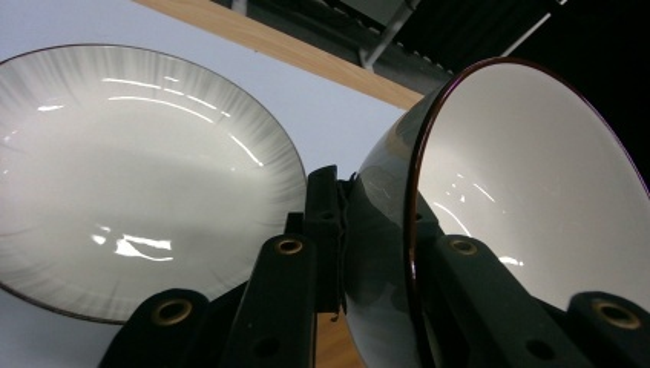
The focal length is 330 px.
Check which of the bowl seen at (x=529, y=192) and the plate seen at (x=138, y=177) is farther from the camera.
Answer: The plate is the farther one.
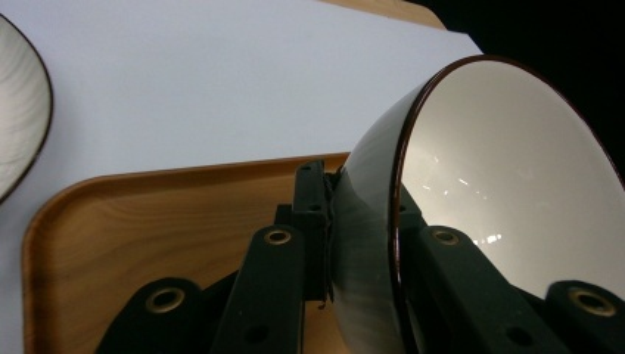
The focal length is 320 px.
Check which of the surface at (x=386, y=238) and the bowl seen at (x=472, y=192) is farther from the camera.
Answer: The bowl seen at (x=472, y=192) is the farther one.
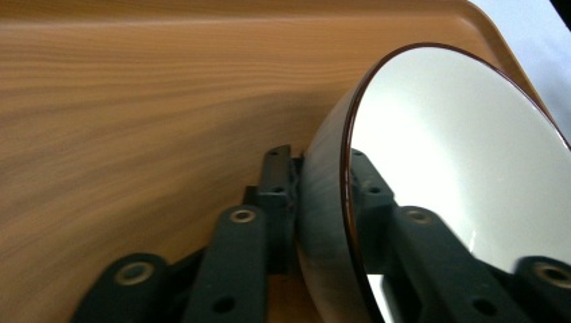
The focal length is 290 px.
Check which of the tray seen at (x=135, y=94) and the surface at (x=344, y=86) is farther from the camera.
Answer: The surface at (x=344, y=86) is the farther one.
